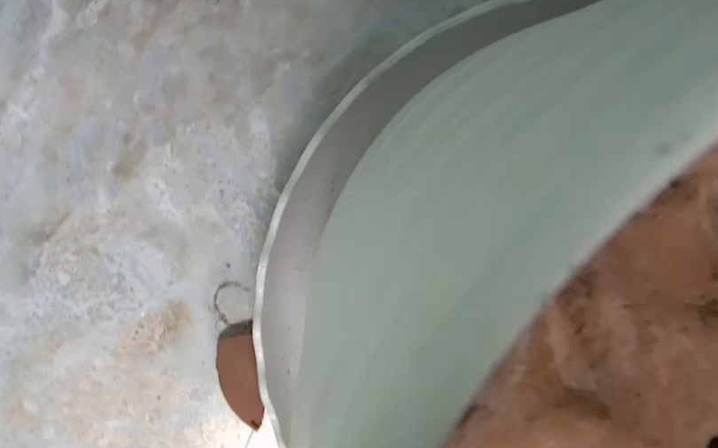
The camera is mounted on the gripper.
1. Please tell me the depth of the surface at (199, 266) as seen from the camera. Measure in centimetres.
22.7 cm
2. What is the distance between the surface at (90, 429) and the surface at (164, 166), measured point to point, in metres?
0.108 m
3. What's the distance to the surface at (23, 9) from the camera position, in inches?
8.1 in
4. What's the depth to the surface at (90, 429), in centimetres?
23.8 cm
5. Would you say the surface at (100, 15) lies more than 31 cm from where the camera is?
No
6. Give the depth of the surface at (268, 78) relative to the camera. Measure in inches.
8.5 in
